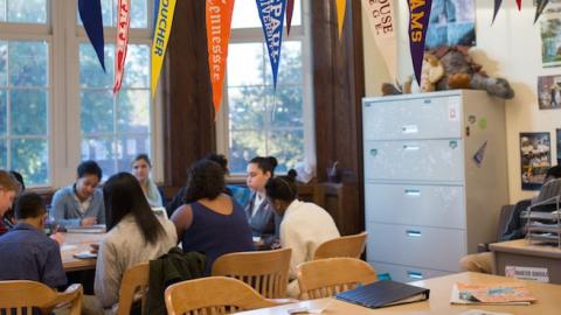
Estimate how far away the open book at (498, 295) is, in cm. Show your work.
Endpoints: (450, 297), (536, 299)
Real span ≈ 31.4 cm
Span in the image = sqrt((536 - 450)^2 + (299 - 297)^2) = 86 px
Focal length ≈ 680 px
Depth = focal length * real span / span in the image = 680 * 31.4 / 86 = 248.3 cm
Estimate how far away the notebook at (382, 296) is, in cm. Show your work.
Endpoints: (342, 300), (424, 287)
Real span ≈ 29.9 cm
Span in the image = sqrt((424 - 342)^2 + (300 - 287)^2) = 83 px
Depth = focal length * real span / span in the image = 680 * 29.9 / 83 = 245.0 cm
